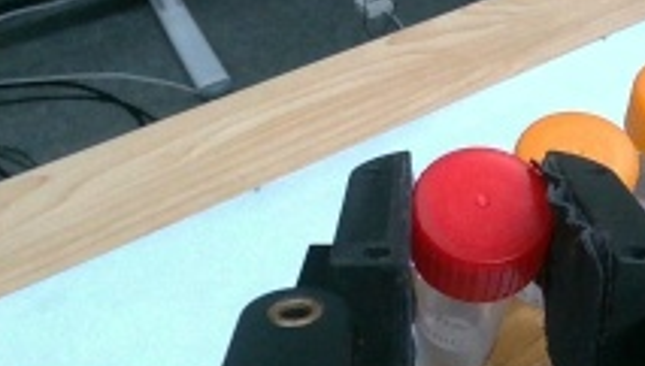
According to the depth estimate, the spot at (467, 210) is 8.1 cm from the camera.
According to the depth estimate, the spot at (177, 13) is 158.2 cm from the camera.
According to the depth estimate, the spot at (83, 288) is 26.6 cm from the camera.
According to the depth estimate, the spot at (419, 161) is 28.9 cm from the camera.
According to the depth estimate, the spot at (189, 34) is 151.9 cm from the camera.
